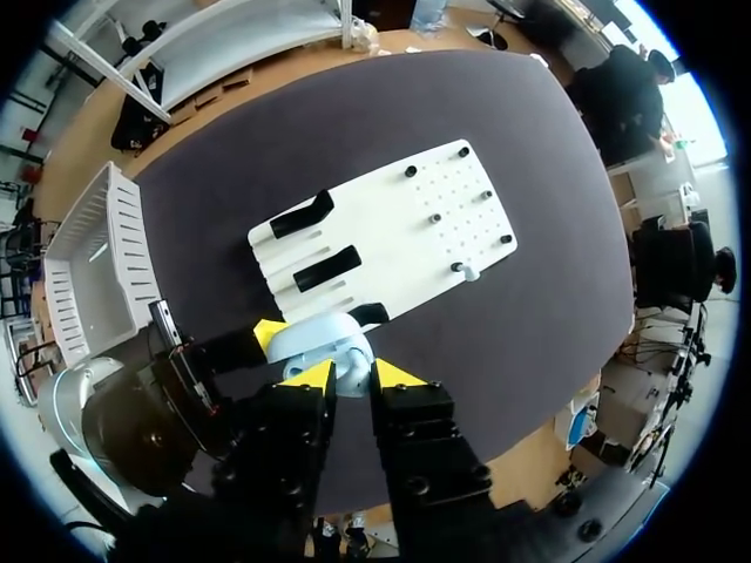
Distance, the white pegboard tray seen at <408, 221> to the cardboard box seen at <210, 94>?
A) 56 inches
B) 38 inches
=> A) 56 inches
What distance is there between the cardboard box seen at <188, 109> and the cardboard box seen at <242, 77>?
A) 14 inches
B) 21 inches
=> A) 14 inches
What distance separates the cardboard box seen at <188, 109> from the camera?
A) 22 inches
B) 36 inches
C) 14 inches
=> B) 36 inches
